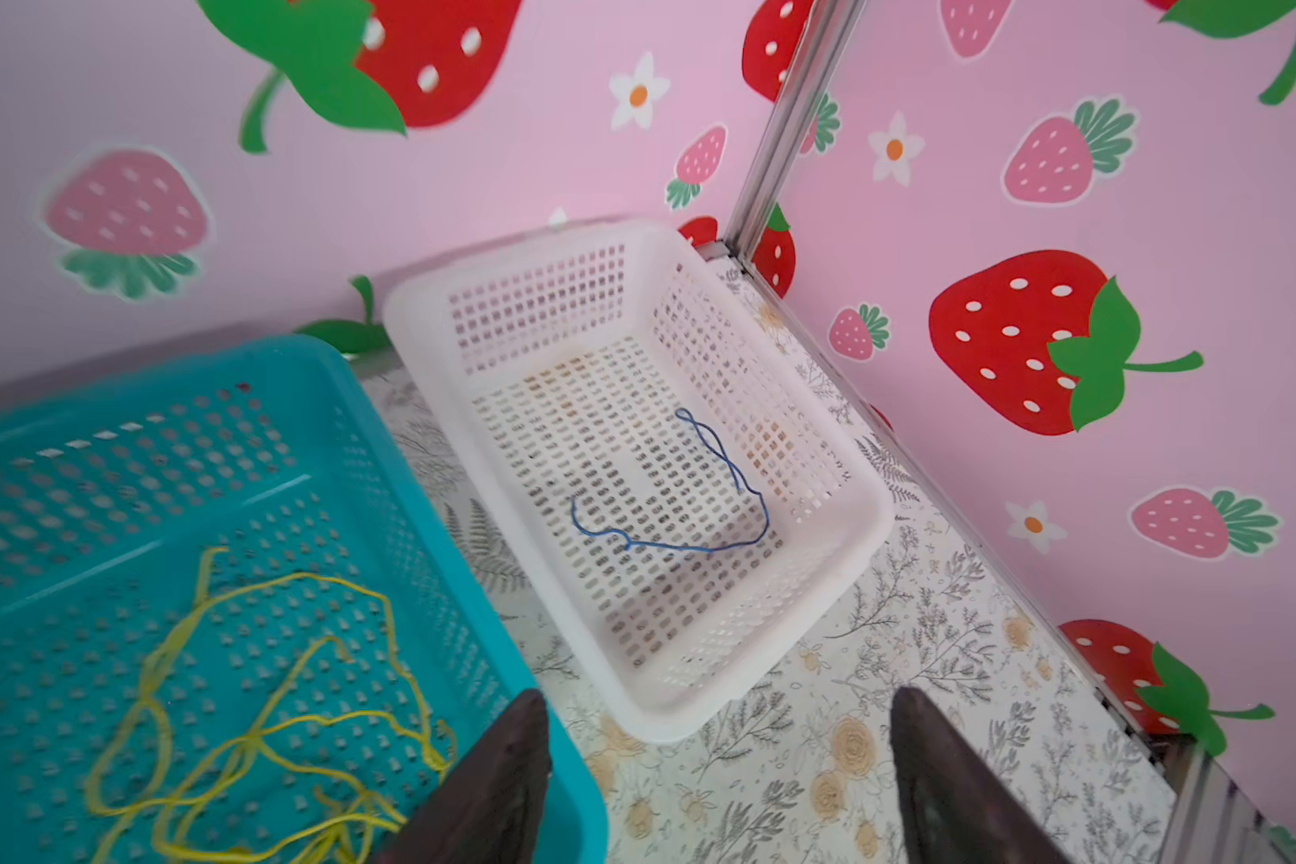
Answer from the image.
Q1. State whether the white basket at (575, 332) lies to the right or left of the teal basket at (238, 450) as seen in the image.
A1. right

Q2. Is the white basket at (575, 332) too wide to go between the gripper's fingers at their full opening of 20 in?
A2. no

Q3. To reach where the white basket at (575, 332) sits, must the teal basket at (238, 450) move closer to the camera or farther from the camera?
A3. farther

